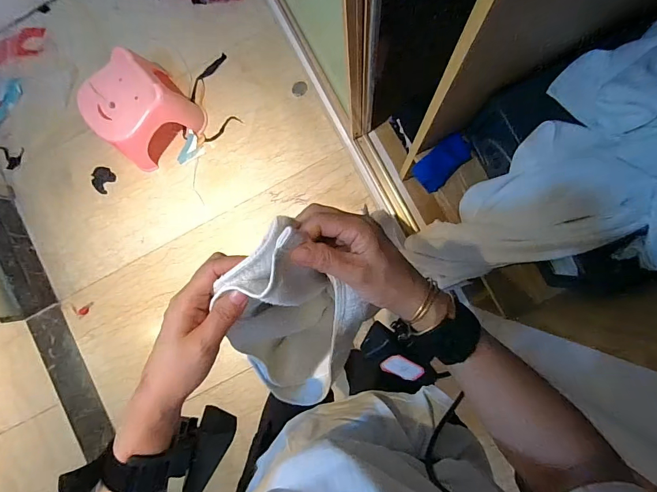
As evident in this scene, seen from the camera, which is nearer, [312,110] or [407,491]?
[407,491]

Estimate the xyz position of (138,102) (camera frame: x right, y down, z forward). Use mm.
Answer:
(-633, -479, 1206)

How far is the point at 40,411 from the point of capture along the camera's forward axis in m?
1.54

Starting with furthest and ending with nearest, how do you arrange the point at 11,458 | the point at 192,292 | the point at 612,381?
1. the point at 11,458
2. the point at 612,381
3. the point at 192,292

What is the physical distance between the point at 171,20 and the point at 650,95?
1581 millimetres

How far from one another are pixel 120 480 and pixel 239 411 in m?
1.20

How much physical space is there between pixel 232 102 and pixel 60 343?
1.17 metres

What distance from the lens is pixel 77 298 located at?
142.1cm

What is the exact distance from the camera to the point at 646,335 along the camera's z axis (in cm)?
53.2

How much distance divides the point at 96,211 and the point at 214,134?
0.57 meters

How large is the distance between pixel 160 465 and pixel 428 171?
829 millimetres

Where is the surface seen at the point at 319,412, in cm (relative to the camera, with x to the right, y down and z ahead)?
(-1.1, 21.4, 46.6)

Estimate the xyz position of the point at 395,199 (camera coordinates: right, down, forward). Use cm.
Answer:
(22.6, -15.8, 122.5)

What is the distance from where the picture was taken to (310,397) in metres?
0.47

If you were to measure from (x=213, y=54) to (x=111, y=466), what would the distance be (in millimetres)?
1519

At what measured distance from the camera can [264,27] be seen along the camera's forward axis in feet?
4.65

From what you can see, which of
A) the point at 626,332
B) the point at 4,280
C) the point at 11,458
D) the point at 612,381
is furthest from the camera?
the point at 11,458

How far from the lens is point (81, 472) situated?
0.25m

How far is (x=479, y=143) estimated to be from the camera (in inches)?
34.18

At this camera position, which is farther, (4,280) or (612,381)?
(4,280)

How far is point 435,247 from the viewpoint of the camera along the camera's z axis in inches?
36.29

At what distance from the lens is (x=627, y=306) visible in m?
0.65

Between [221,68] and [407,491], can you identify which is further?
[221,68]
